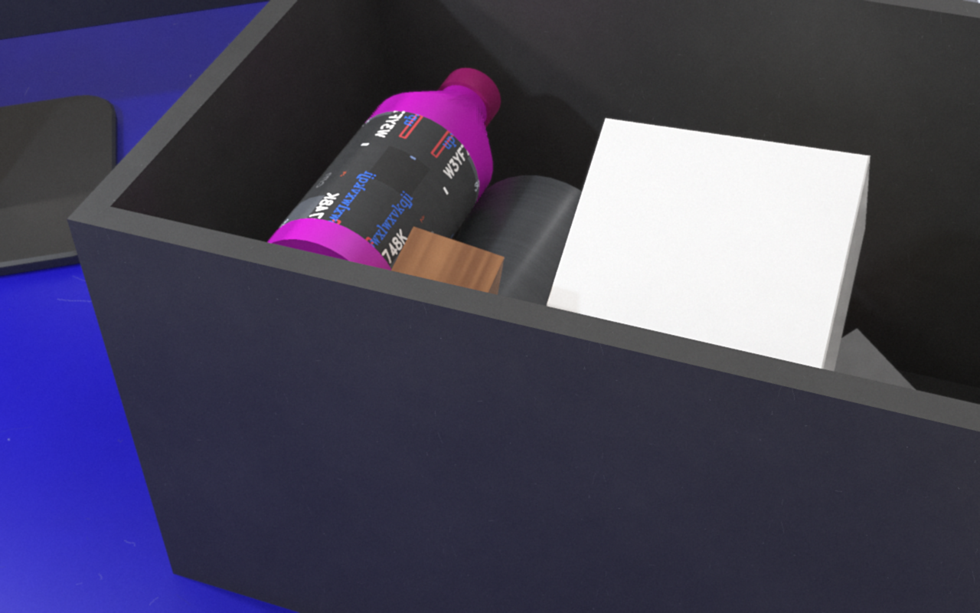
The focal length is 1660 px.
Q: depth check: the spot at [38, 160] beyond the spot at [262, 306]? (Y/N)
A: Y
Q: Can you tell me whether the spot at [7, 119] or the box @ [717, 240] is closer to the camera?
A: I'd say the box @ [717, 240].
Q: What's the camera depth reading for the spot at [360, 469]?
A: Somewhere near 688 mm.
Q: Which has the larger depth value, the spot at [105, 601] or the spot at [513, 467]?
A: The spot at [105, 601] is deeper.
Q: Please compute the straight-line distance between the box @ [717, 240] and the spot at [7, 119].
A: About 579 mm, straight-line.
